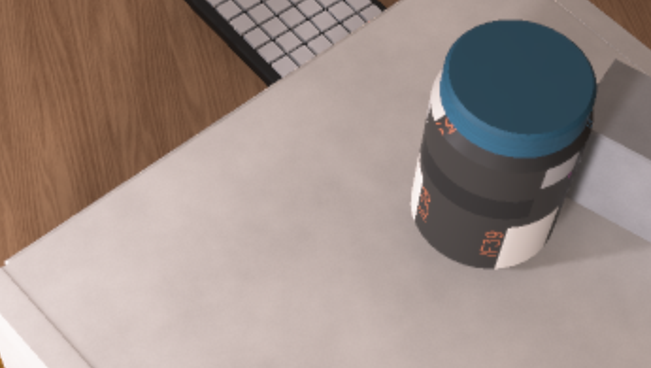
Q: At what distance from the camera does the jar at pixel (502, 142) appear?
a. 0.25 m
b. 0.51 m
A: b.
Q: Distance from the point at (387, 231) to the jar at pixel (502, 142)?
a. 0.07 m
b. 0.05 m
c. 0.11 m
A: c.
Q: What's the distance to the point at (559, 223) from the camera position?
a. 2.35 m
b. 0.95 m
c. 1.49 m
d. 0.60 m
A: d.
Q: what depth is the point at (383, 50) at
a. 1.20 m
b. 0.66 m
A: b.
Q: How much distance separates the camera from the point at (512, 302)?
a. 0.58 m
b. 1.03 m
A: a.
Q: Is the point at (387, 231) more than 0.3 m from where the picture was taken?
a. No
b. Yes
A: b.
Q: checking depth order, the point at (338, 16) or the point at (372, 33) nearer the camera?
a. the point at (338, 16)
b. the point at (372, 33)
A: b.
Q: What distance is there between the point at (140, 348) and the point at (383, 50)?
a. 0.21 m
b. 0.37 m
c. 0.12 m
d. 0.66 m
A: a.
